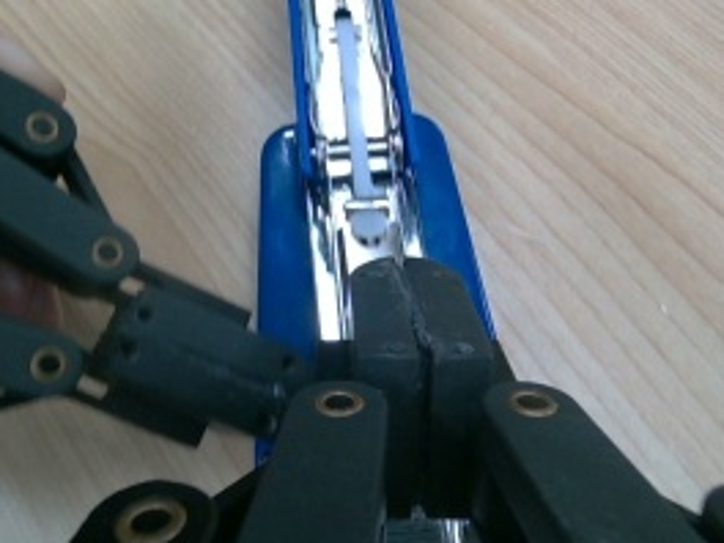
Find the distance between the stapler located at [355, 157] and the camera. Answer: Close to 12.8 cm.
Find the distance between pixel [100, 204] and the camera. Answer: Close to 10.3 cm.
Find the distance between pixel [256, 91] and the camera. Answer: Close to 17.5 cm.
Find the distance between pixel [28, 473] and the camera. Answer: Close to 13.4 cm.
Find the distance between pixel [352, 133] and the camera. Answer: Close to 13.1 cm.
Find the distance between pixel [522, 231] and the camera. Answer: Close to 15.7 cm.
